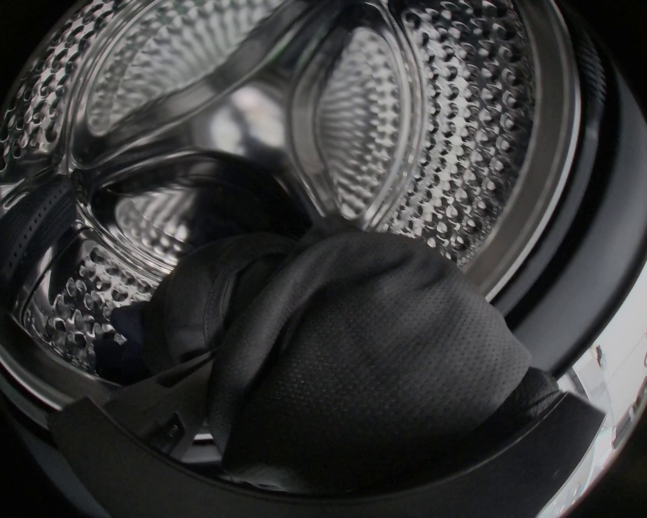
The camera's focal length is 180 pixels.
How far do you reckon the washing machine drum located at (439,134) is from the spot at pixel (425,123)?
about 3.1 centimetres

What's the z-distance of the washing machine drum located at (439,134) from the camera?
about 19.7 centimetres

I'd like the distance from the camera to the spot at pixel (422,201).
about 25.3 centimetres

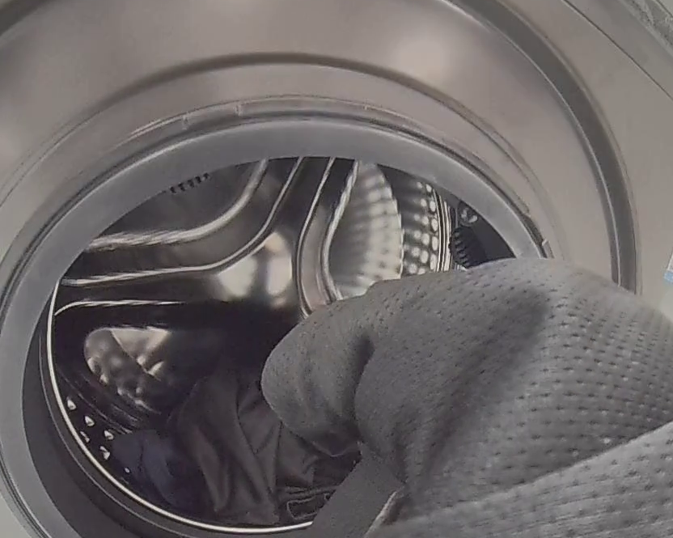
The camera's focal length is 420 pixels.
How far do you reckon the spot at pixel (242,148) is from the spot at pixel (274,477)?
about 26.1 centimetres

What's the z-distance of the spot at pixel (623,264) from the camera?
about 23.5 centimetres

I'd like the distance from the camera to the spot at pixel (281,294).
about 47.4 centimetres

